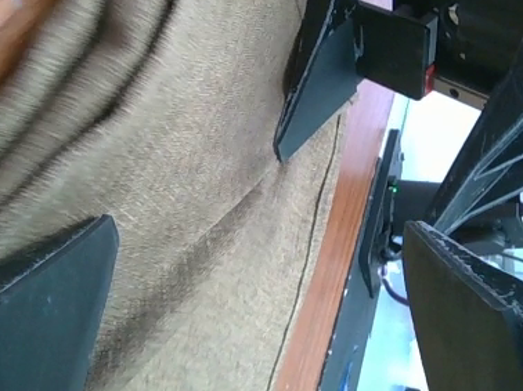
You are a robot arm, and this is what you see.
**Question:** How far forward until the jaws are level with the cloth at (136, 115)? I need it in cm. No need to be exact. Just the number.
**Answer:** 4

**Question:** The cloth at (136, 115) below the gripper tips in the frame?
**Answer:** no

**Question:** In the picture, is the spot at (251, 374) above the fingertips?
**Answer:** no

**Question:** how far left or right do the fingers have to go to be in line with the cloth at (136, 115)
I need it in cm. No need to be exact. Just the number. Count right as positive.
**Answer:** -4

